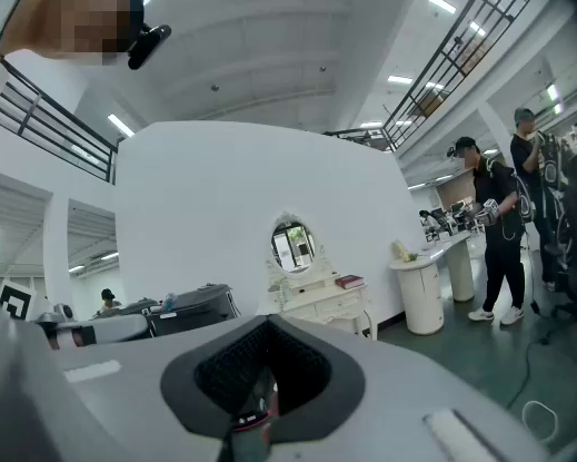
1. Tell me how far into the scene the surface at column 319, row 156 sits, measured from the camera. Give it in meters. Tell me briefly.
Estimated at 2.09 meters.
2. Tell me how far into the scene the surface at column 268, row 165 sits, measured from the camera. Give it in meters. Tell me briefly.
Estimated at 1.98 meters.
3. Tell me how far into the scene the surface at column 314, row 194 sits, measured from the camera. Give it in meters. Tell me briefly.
Estimated at 1.95 meters.
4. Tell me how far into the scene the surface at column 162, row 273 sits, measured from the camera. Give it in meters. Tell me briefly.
Estimated at 1.61 meters.
